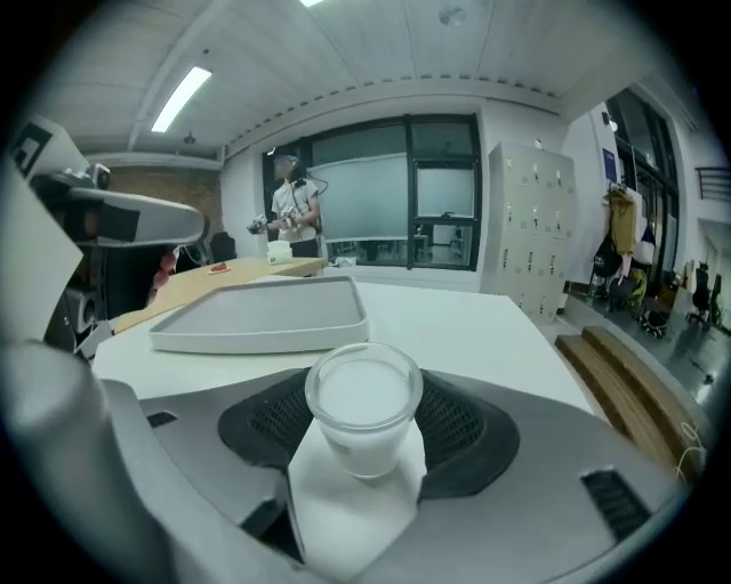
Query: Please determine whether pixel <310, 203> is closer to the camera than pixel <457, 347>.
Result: No
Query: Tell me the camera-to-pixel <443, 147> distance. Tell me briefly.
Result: The camera is 6.0 ft from pixel <443, 147>.
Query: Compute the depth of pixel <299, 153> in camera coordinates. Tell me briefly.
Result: 7.7 ft, roughly.
